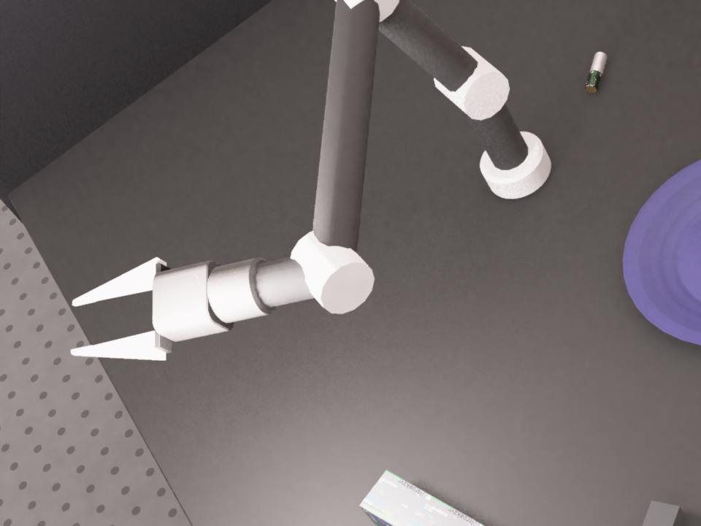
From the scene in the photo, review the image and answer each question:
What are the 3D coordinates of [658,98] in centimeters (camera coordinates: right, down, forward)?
(33.9, -18.1, 187.6)

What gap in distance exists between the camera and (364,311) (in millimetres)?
1870

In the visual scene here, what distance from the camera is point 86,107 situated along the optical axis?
2.230 meters

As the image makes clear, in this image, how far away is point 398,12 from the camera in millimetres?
1657

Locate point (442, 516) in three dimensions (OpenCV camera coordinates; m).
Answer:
(0.087, 0.241, 1.621)

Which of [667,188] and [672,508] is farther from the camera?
[667,188]

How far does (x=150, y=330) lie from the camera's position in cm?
199.0

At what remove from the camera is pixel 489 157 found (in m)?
1.859

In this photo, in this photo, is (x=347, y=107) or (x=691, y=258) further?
(x=691, y=258)

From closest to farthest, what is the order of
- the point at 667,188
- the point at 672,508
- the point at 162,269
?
the point at 672,508 < the point at 162,269 < the point at 667,188

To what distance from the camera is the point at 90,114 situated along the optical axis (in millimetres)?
2238

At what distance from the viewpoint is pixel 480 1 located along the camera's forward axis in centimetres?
209.1

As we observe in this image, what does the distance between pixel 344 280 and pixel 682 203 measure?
0.420 meters

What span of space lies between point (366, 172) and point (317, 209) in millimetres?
431

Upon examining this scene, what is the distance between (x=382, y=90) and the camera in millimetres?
2069

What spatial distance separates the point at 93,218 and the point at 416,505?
0.704m

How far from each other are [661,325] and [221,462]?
494 mm

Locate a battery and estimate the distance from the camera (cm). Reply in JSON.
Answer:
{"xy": [596, 72], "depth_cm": 192.0}
